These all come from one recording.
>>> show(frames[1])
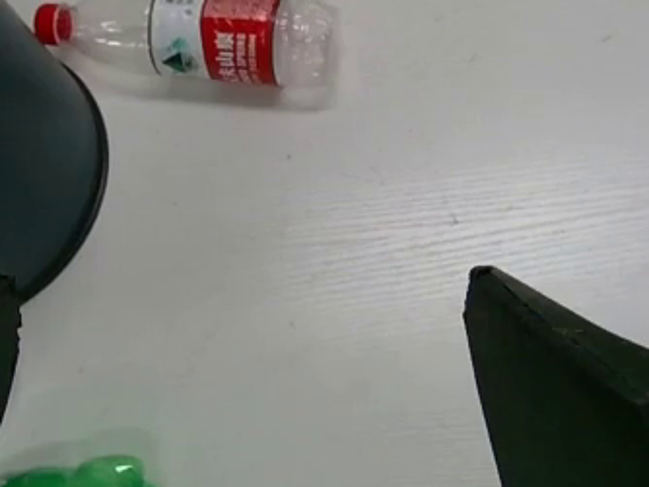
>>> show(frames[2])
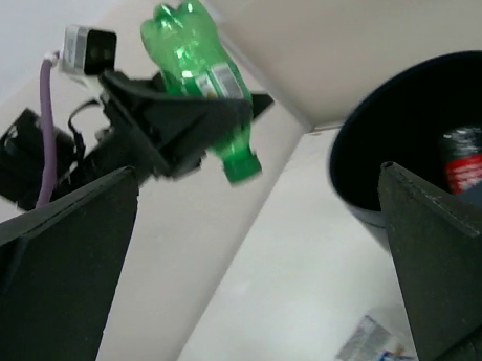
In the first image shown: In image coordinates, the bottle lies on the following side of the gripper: left.
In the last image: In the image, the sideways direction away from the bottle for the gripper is left.
